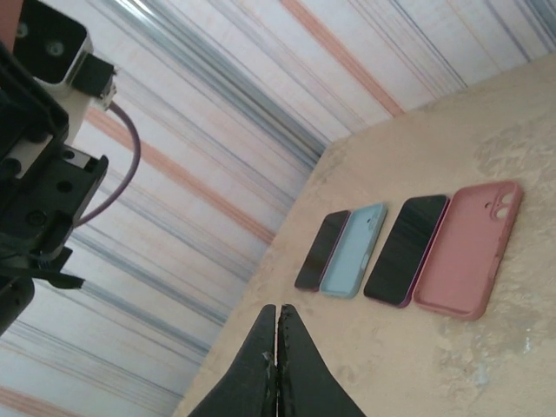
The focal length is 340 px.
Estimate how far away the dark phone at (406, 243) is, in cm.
42.9
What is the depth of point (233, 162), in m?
0.824
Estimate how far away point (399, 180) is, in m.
0.521
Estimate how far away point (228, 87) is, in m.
0.816
